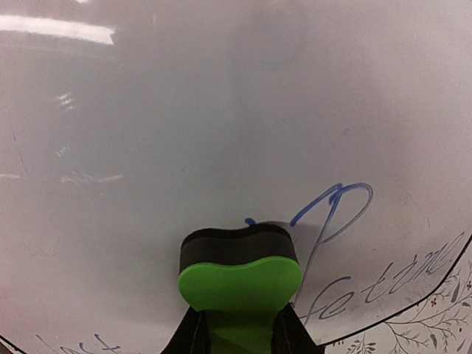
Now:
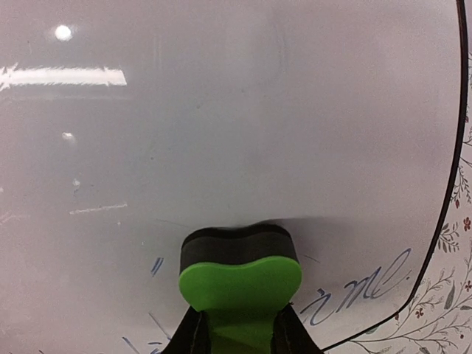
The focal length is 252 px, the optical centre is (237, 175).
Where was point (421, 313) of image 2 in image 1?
[435, 302]
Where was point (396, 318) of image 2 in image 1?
[417, 304]
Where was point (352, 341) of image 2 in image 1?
[384, 322]
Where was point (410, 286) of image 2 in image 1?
[448, 268]
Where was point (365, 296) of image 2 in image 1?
[428, 269]
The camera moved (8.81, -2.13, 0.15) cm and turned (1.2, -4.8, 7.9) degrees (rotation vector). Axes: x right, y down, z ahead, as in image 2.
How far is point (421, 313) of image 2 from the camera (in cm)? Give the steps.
In image 1: (435, 302)
Lens distortion: too large to triangulate
Estimated depth ≈ 19.5 cm
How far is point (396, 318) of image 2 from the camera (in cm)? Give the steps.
In image 1: (417, 304)
Lens distortion: too large to triangulate
Estimated depth ≈ 19.7 cm
